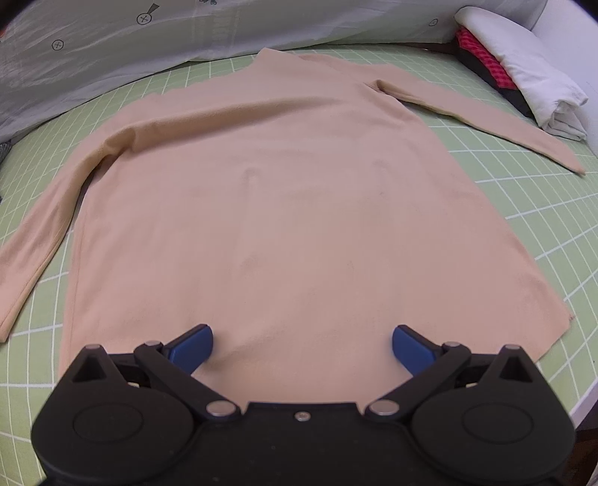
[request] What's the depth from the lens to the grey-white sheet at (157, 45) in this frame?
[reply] about 0.337 m
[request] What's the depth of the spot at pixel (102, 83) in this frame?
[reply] about 0.355 m
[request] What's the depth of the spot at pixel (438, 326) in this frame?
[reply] about 0.152 m
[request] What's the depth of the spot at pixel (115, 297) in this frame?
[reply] about 0.162 m
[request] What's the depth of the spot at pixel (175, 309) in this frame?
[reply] about 0.155 m
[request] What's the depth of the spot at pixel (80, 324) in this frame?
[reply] about 0.150 m
